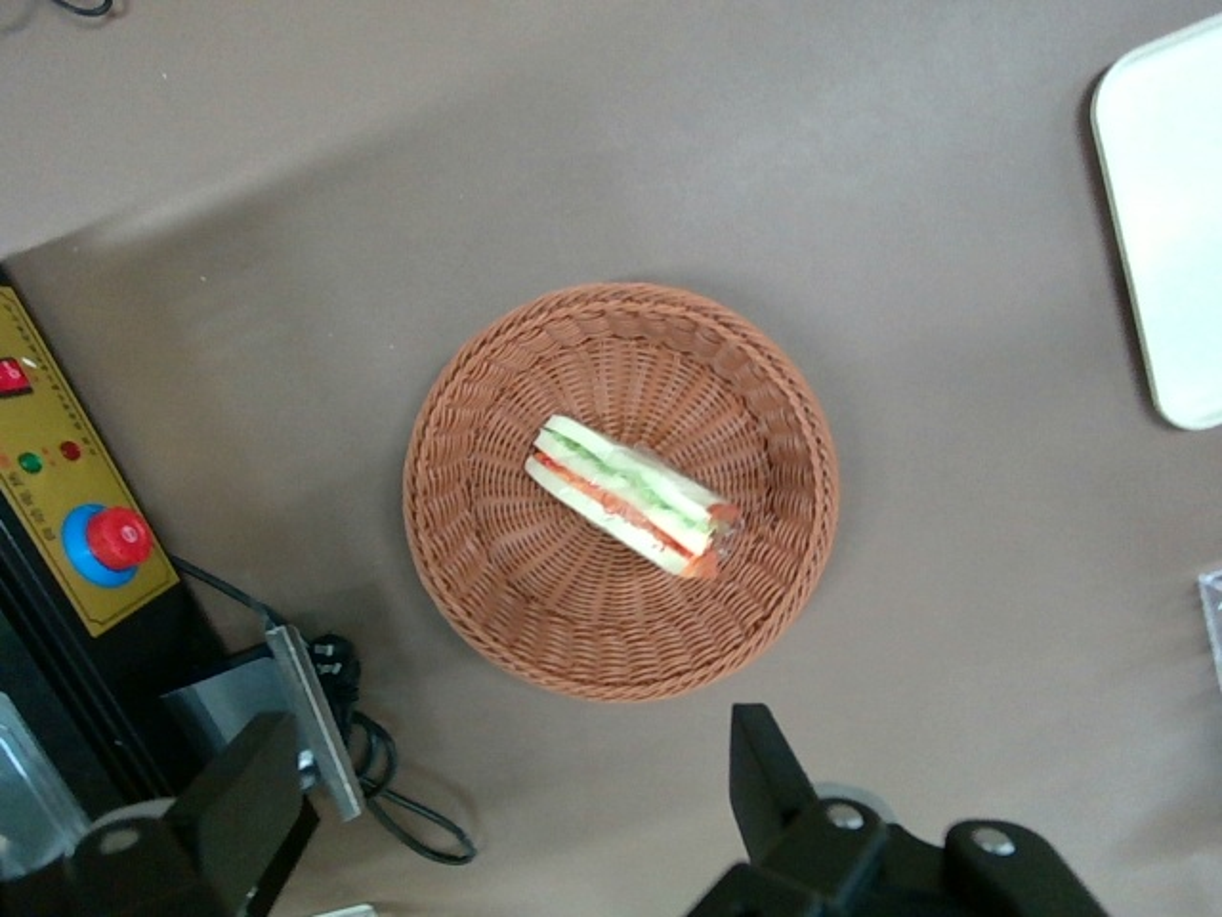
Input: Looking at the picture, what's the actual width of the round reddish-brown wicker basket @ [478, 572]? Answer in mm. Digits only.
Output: 293
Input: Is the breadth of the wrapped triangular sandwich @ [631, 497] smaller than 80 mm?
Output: Yes.
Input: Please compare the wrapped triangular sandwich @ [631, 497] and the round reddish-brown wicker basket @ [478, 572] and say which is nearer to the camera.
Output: wrapped triangular sandwich
